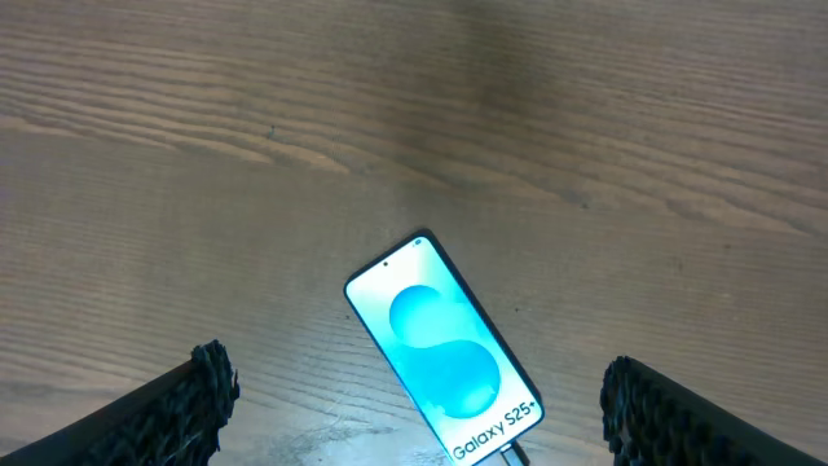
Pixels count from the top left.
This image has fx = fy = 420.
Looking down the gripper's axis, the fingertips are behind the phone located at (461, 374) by 15 centimeters.
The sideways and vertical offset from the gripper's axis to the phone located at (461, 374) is 3 centimeters right and 15 centimeters down.
